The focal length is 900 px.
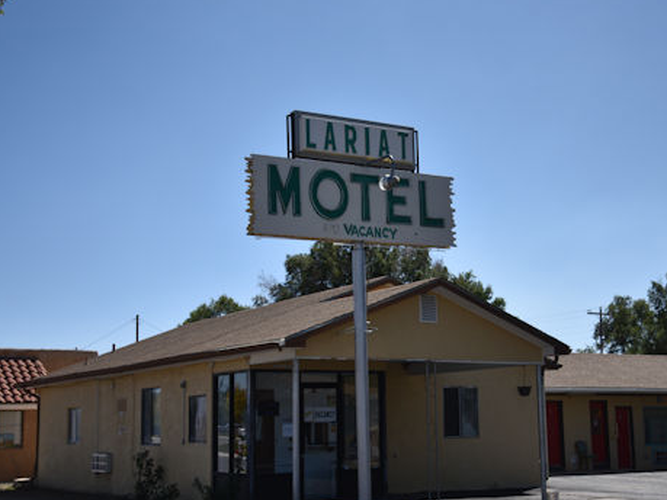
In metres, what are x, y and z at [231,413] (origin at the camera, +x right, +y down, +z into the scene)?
(-1.78, 2.86, 15.71)

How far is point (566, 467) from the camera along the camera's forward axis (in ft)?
89.5

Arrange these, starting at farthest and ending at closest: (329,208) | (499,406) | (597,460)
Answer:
(597,460)
(499,406)
(329,208)

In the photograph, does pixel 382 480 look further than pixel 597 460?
No

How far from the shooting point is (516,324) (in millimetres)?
16970

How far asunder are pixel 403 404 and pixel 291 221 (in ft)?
20.2

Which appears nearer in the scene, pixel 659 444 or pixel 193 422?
pixel 193 422

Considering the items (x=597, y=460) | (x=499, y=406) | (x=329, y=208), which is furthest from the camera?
(x=597, y=460)

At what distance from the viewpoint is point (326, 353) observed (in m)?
14.6

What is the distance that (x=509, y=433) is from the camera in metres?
20.4

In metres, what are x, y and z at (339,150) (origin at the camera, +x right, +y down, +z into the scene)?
(0.10, -1.72, 15.51)

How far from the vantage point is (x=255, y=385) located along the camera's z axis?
15.5 metres

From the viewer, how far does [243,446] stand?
15.4 metres

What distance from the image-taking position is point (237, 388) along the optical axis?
15.8 metres

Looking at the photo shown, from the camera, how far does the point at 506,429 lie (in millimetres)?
20352

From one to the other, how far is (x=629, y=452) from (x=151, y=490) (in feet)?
57.2

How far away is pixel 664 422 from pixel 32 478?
792 inches

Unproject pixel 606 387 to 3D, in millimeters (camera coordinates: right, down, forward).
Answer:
(8470, 4256, 27606)

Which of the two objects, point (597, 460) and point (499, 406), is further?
point (597, 460)

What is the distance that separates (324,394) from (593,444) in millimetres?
14957

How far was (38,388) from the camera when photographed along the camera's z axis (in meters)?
25.9

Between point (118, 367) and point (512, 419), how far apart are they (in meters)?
8.94

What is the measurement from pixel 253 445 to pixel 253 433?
196 millimetres
